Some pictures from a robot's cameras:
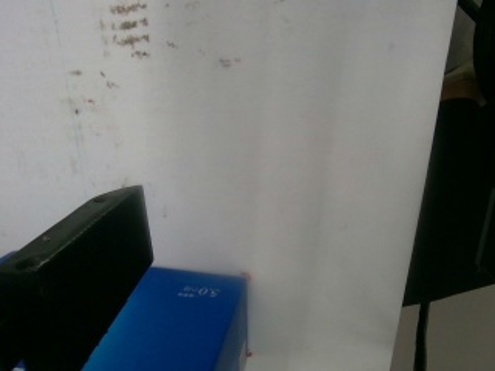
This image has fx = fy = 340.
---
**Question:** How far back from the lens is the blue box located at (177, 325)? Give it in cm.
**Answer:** 26.1 centimetres, roughly.

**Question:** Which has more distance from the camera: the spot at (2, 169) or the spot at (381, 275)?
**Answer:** The spot at (2, 169) lies farther out.

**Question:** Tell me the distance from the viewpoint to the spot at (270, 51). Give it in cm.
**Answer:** I'd estimate 25.2 centimetres.

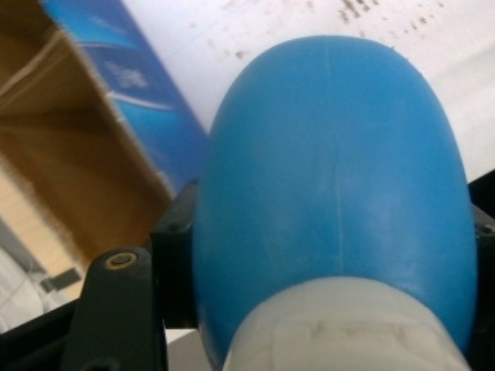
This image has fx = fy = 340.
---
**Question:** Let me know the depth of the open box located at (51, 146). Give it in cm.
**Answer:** 30.6 centimetres or so.

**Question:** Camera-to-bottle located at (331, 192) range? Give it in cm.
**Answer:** I'd say 6.5 centimetres.

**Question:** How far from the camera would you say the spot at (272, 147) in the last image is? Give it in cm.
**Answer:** 7.1 centimetres, roughly.

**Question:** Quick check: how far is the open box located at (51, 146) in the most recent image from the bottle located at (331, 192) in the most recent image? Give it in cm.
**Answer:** That's roughly 30.6 centimetres.

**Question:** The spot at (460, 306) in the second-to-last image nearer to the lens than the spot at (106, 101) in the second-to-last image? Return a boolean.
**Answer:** false

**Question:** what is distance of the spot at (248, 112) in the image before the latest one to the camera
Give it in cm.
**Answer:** It's roughly 27.0 centimetres from the lens.

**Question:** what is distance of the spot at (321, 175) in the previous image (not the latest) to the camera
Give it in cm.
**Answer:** Somewhere near 27.4 centimetres.

